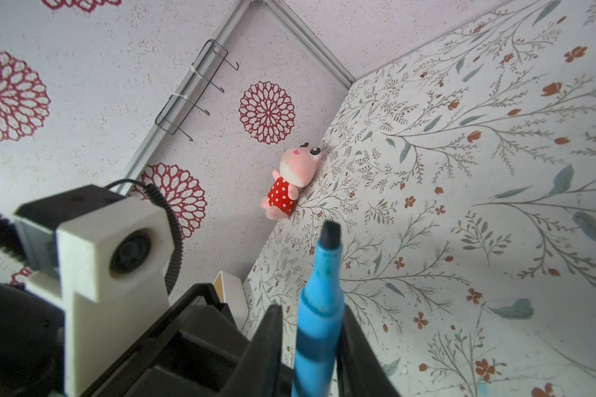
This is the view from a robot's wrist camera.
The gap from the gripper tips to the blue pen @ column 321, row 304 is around 33 millimeters.
